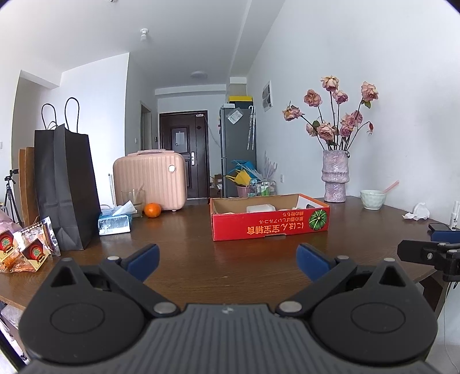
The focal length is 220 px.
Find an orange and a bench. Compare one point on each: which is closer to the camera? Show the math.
Orange: at (152, 210), depth ≈ 74.9 cm
Bench: at (187, 244), depth ≈ 50.9 cm
Comparison: 50.9 < 74.9
Closer to the camera: bench
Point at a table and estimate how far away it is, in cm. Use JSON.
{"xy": [244, 259], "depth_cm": 42.6}
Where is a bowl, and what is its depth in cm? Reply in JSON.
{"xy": [372, 199], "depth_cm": 70.7}
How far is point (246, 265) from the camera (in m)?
0.398
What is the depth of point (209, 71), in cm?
366.2
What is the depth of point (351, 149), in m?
1.028
